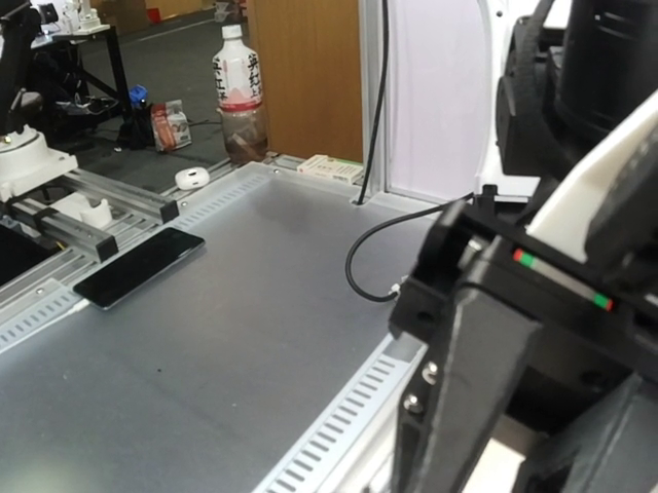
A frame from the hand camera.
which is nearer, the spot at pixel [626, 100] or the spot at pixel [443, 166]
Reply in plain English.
That's the spot at pixel [626, 100].
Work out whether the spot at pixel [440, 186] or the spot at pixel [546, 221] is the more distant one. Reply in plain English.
The spot at pixel [440, 186] is the more distant one.
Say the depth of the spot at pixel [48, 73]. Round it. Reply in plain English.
Depth: 3.31 m.
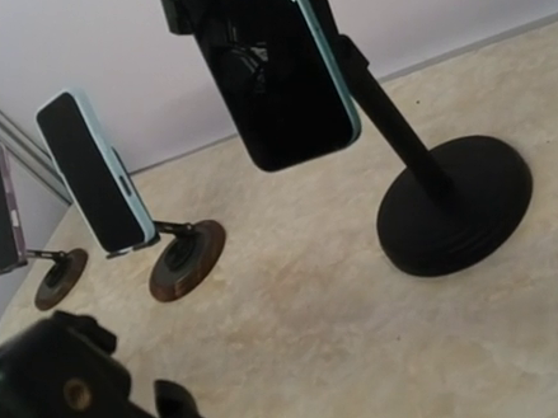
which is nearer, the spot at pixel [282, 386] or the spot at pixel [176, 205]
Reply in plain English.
That's the spot at pixel [282, 386].
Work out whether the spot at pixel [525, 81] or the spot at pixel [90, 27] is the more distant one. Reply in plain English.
The spot at pixel [90, 27] is the more distant one.
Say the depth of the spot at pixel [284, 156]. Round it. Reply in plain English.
Depth: 0.34 m.
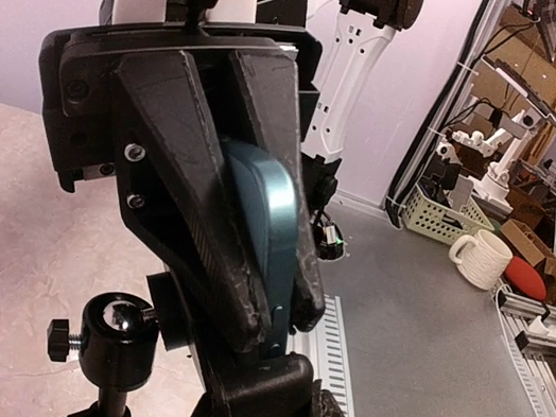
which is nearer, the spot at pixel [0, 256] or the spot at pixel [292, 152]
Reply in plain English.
That's the spot at pixel [292, 152].
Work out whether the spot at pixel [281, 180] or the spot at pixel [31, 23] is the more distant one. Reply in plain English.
The spot at pixel [31, 23] is the more distant one.
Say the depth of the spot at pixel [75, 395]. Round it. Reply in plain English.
Depth: 0.26 m.
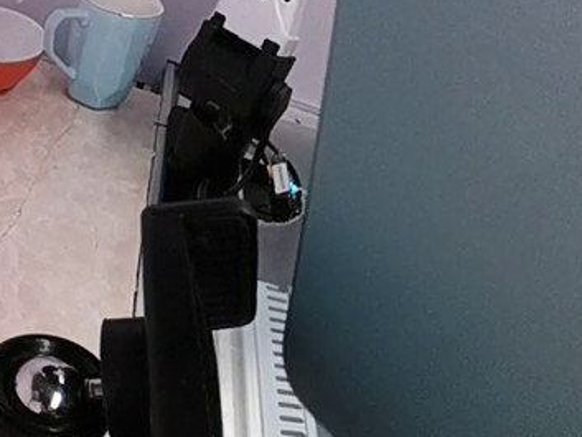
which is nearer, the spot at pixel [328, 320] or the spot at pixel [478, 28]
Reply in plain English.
That's the spot at pixel [478, 28].
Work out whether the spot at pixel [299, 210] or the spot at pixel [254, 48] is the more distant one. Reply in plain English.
The spot at pixel [299, 210] is the more distant one.
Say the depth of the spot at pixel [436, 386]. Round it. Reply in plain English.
Depth: 0.08 m.
